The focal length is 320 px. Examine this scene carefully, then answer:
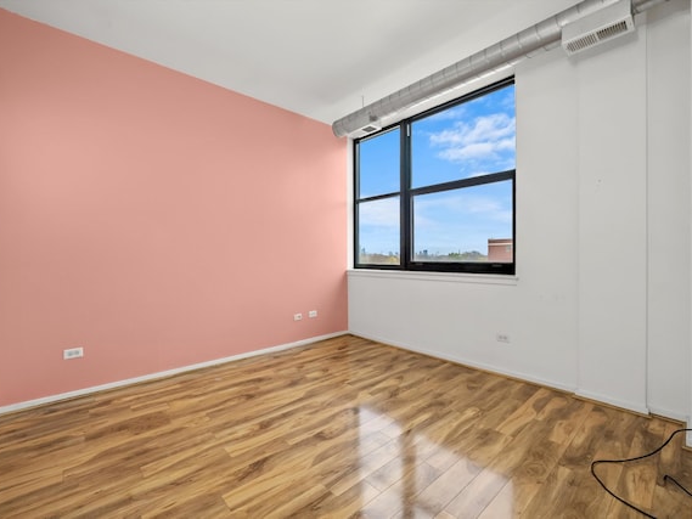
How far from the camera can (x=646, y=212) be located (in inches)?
101

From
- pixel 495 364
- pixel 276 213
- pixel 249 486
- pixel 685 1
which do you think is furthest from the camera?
pixel 276 213

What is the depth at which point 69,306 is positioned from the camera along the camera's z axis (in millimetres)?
2721

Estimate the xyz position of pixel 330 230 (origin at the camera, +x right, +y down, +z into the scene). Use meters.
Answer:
(-0.26, -0.45, 4.84)

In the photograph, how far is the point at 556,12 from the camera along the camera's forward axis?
2.72 m

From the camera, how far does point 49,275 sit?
8.61ft

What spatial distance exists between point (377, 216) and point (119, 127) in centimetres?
343

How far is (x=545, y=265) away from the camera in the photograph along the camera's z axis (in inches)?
122

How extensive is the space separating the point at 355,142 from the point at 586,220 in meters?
3.45

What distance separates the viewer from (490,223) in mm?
3715

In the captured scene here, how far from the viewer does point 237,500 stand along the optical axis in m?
1.62

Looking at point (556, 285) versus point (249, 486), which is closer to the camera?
point (249, 486)

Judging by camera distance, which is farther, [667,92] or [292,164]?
[292,164]

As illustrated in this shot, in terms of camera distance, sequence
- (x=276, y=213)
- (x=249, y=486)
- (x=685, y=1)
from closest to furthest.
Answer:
(x=249, y=486)
(x=685, y=1)
(x=276, y=213)

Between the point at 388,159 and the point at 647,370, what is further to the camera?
the point at 388,159

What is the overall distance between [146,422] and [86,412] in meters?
0.60

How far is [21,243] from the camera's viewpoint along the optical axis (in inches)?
98.3

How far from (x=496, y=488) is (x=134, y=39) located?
14.5 ft

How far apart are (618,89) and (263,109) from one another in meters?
3.59

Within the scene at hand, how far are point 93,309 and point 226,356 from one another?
1459mm

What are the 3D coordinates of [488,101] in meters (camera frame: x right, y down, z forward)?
(1.64, -1.84, 3.75)

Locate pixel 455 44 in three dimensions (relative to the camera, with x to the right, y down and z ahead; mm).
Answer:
(1030, -2046, 3045)

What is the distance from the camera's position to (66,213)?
270 centimetres
